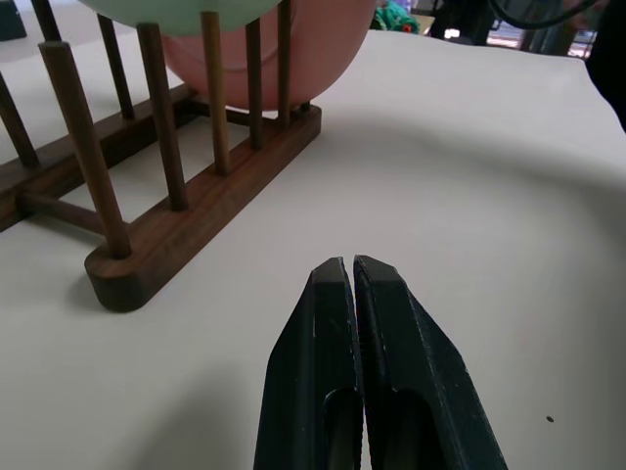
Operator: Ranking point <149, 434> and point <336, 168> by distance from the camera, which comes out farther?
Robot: Point <336, 168>
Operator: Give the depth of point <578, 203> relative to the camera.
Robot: 245 mm
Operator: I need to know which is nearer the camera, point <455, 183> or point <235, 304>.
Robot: Point <235, 304>
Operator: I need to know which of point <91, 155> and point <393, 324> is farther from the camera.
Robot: Point <91, 155>
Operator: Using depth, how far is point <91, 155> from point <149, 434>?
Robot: 92 mm
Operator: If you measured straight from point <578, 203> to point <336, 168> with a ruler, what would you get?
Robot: 158 mm
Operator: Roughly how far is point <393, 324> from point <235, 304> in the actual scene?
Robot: 105 mm
